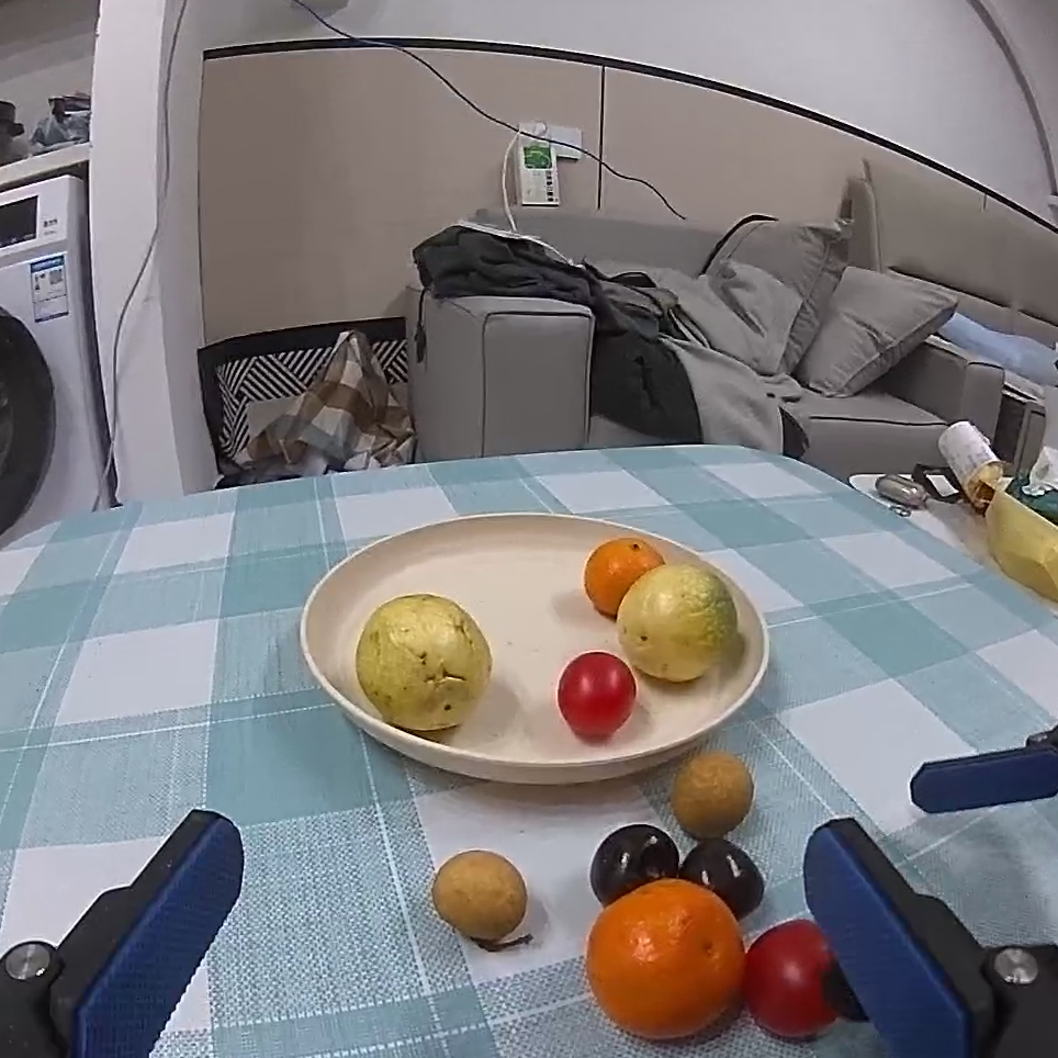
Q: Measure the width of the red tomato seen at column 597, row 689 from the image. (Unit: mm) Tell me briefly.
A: Maybe 29 mm.
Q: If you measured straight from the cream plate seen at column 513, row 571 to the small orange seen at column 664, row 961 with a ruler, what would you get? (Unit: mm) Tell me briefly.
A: It comes to 243 mm.
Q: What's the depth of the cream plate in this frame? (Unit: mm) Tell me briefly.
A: 354 mm from the camera.
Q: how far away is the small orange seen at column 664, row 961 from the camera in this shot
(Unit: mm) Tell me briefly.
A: Depth: 138 mm.
